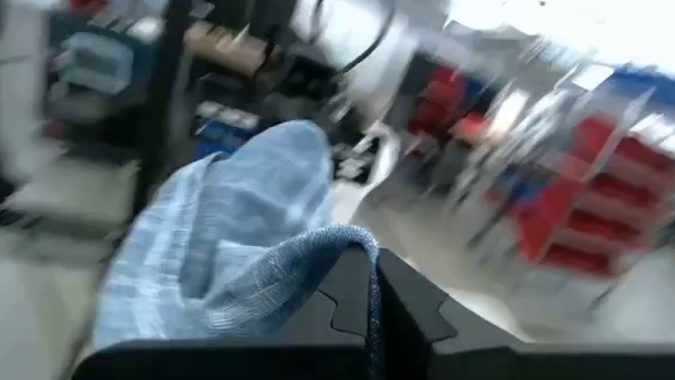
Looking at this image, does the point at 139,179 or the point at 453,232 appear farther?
the point at 453,232

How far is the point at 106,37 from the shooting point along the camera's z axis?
2.07m

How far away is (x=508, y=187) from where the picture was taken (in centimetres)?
365.8

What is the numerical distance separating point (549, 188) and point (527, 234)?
0.44 metres

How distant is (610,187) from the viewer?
2.98m

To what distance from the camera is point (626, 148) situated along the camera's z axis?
289.5 cm

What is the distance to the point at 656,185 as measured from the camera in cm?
302.2

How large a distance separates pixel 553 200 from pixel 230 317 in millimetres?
3528

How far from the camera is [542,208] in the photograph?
10.476ft

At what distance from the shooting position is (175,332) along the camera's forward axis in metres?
0.12

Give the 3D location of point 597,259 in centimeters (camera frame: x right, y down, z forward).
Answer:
(233.1, 62.1, 327.8)

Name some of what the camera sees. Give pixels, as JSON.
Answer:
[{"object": "cloth", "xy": [231, 264]}]

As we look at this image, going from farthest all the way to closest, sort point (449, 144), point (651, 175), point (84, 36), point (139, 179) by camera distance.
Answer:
point (449, 144)
point (651, 175)
point (84, 36)
point (139, 179)

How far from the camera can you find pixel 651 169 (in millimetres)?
2978

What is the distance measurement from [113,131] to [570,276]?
152.28 inches

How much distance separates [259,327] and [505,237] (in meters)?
3.85

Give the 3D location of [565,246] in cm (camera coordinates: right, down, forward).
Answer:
(198.0, 49.3, 318.4)

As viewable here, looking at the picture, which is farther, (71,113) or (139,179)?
(71,113)
